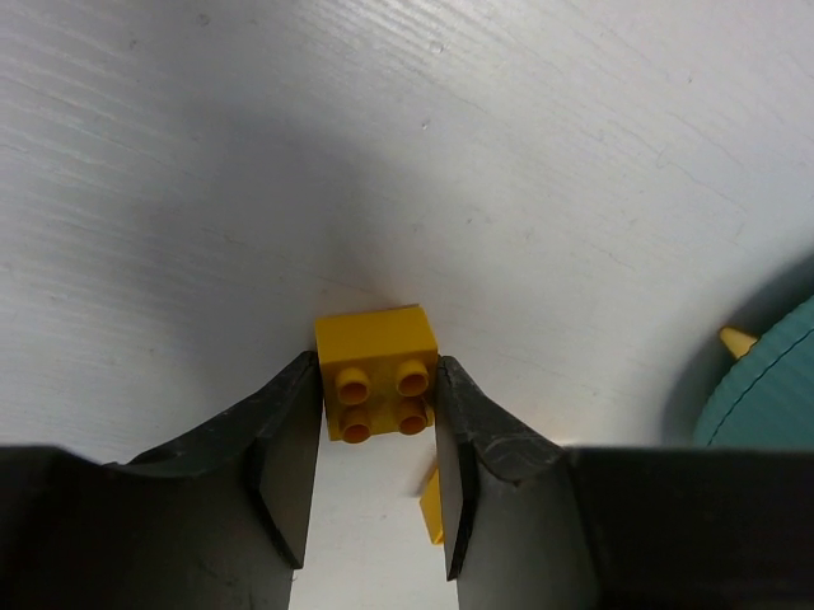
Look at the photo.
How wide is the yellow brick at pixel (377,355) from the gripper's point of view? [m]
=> Around 0.030 meters.
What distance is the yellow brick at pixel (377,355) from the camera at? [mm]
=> Around 128 millimeters.
